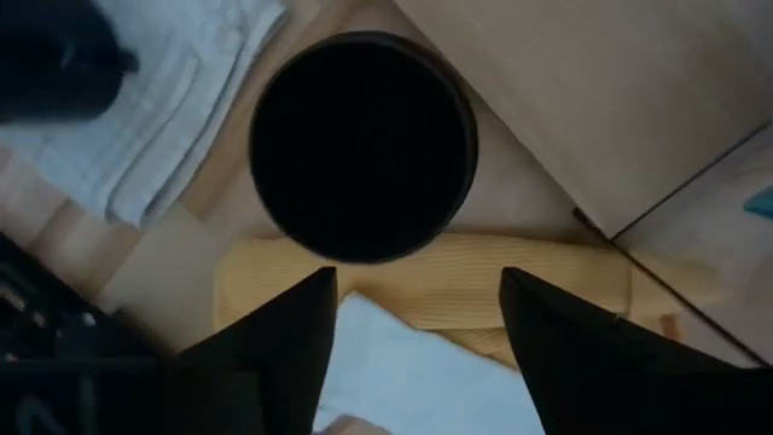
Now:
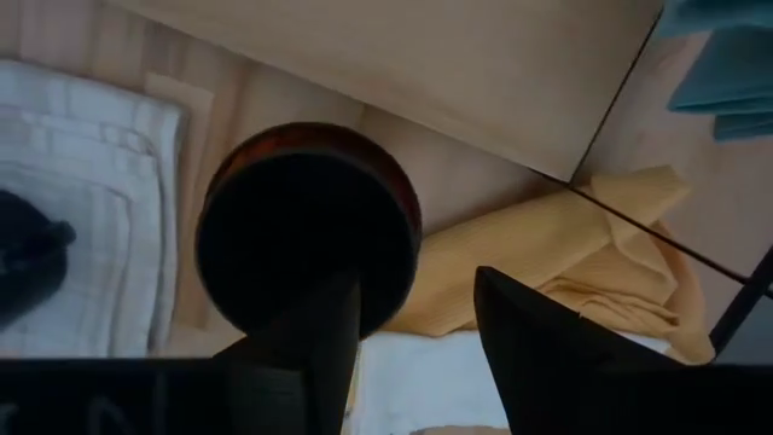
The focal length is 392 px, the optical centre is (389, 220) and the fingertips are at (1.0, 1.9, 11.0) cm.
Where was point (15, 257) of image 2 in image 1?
[81, 57]
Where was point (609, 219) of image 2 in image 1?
[635, 287]
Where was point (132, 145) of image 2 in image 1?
[229, 16]
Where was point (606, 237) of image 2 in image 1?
[623, 305]
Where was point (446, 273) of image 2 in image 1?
[452, 273]
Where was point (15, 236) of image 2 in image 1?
[87, 39]
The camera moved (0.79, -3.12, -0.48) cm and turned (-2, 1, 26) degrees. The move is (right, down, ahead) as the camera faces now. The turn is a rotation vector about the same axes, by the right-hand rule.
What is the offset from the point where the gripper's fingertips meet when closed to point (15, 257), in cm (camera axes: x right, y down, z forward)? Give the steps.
Match in image 1: (81, 57)
Lens distortion: small
Without the rotation = (81, 57) rotated by (2, -1, -26) degrees = (23, 196)
Disparity in y = 196 - 257 = -61 px
Pixels from centre = 196 - 220 = -24 px
Depth = (focal length * move down - pixels from centre * move ahead) / disparity = (392 * (-3.12) - (-24) * (-0.48)) / (-61) = (-1223.04 - 11.52) / (-61) = -1234.56 / (-61) = 20.2 cm
Right of the camera ~ -19.5 cm
Down from the camera ~ 1.9 cm
Offset = (right, down, depth) - fingertips = (-19.5, 1.9, 20.2) - (1.0, 1.9, 11.0) = (-20.5, 0.0, 9.2) cm
If I closed now, would that point be between the fingertips? no
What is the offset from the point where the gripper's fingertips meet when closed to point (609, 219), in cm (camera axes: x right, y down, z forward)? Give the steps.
Match in image 1: (635, 287)
Lens distortion: small
Without the rotation = (635, 287) rotated by (2, -1, -26) degrees = (627, 161)
Disparity in y = 161 - 219 = -58 px
Pixels from centre = 161 - 220 = -59 px
Depth = (focal length * move down - pixels from centre * move ahead) / disparity = (392 * (-3.12) - (-59) * (-0.48)) / (-58) = (-1223.04 - 28.32) / (-58) = -1251.36 / (-58) = 21.6 cm
Right of the camera = (x - centre x) * depth / focal length = (609 - 389) * 21.6 / 392 = 12.1 cm
Down from the camera = (y - centre y) * depth / focal length = (219 - 220) * 21.6 / 392 = -0.1 cm
Offset = (right, down, depth) - fingertips = (12.1, -0.1, 21.6) - (1.0, 1.9, 11.0) = (11.1, -2.0, 10.6) cm
If I closed now, would that point be between the fingertips? no
